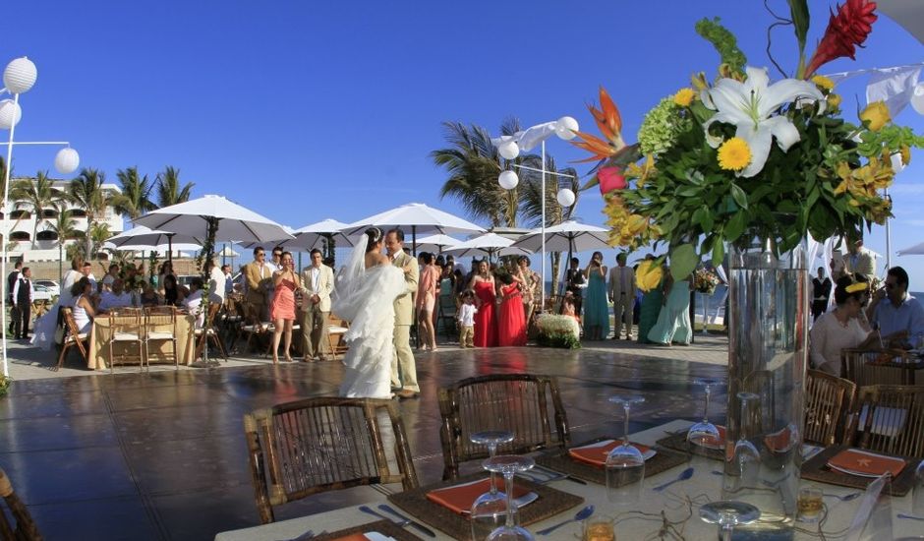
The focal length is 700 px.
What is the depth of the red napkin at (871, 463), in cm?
249.0
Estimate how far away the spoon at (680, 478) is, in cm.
238.1
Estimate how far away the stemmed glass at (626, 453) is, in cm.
203.1
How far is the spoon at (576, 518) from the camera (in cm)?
201.6
